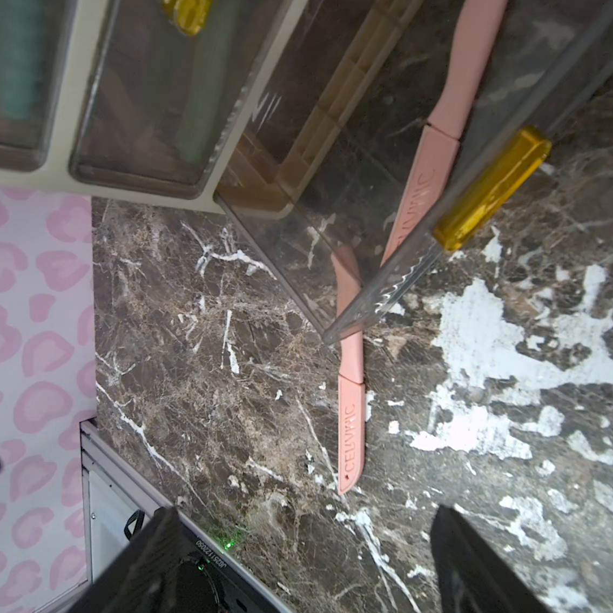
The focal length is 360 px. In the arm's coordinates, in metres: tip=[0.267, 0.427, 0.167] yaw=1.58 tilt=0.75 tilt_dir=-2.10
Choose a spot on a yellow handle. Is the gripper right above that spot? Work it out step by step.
Yellow handle: at (524, 155)
Spot straight below the gripper: (466, 396)
Gap right in the image ≈ 0.031 m
Gap up in the image ≈ 0.106 m
Image right, in the arm's axes = (cos(yaw), sin(yaw)) = (cos(1.58), sin(1.58)) = (-0.009, 1.000)
Image up, in the arm's axes = (-sin(yaw), cos(yaw)) = (-1.000, -0.009)
Move = gap right · image right + gap up · image up = 0.031 · (-0.009, 1.000) + 0.106 · (-1.000, -0.009) = (-0.106, 0.030) m
Target = tip + move = (0.267, 0.427) + (-0.106, 0.030) = (0.161, 0.457) m
Length of the move = √((-0.106)² + 0.030²) = 0.110 m
Lined up (within 0.02 m)? 0.110 ≥ 0.02, so no
